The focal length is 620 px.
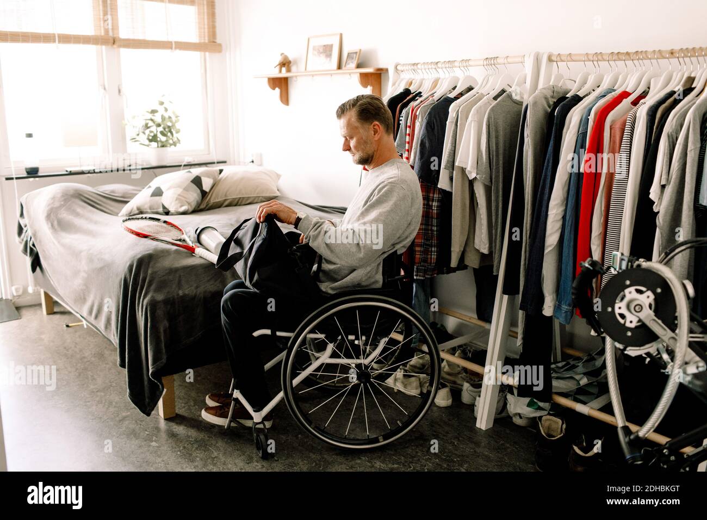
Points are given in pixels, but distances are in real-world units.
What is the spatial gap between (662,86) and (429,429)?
1521 millimetres

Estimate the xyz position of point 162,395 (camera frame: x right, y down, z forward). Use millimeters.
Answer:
(-756, 537, 2471)

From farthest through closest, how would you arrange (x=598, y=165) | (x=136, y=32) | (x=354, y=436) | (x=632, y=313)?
(x=136, y=32) → (x=354, y=436) → (x=598, y=165) → (x=632, y=313)

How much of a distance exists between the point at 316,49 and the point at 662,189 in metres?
2.44

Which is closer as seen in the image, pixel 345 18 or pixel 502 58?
pixel 502 58

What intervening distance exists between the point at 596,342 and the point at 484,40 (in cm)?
144

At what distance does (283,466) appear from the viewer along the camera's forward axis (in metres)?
2.24

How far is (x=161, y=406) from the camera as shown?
8.41 ft

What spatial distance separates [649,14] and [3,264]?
12.1ft

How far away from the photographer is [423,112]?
2539 millimetres

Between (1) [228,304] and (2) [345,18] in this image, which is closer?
(1) [228,304]

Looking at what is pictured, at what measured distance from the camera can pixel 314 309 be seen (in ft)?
7.35

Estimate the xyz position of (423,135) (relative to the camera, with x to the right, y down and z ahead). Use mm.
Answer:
(277, -494, 2473)

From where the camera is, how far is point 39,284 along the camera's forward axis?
3.67 m

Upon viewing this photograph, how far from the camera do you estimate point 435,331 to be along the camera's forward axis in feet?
9.83

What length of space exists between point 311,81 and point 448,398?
7.15ft

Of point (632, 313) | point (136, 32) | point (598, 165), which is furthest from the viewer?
point (136, 32)

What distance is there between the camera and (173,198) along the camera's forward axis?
3385 mm

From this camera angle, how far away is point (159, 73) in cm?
430

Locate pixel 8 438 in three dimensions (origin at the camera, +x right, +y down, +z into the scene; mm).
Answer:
(-1335, 690, 2420)

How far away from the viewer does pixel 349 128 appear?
2248mm

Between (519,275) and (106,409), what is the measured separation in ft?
5.86

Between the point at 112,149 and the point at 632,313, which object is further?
the point at 112,149
